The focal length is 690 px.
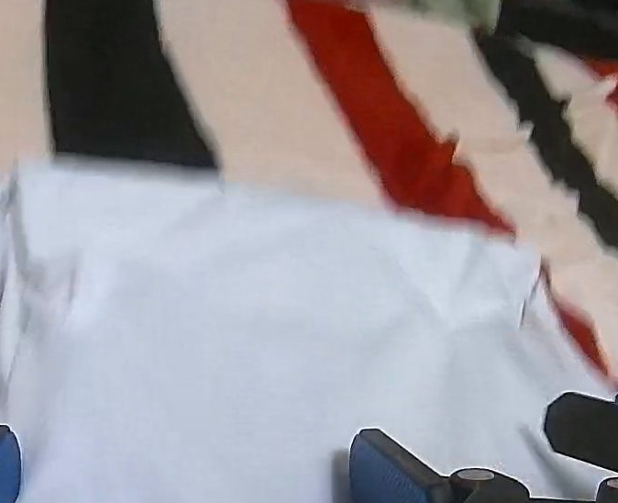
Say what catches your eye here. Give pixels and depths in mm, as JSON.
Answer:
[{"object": "white garment", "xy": [226, 336], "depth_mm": 194}]

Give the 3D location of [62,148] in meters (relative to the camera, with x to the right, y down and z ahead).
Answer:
(-0.123, -0.053, 0.325)

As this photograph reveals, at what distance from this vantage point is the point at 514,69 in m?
0.65

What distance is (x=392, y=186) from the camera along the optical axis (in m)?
0.42

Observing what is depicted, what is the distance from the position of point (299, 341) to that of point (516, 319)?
0.356 ft

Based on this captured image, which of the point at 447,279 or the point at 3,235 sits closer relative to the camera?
the point at 3,235

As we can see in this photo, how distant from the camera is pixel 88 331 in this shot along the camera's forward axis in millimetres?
175

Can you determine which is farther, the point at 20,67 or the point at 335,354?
the point at 20,67

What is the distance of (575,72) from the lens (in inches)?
28.56

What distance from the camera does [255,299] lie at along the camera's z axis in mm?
209

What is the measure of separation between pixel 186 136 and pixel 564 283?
0.24m

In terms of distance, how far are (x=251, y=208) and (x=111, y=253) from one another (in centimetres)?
6.4

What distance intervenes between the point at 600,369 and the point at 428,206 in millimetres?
141

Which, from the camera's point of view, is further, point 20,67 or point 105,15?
point 105,15

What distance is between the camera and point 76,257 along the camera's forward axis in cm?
19.4

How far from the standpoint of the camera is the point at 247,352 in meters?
0.19

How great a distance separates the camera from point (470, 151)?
496 mm

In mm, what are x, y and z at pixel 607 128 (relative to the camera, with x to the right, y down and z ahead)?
(314, -127, 651)
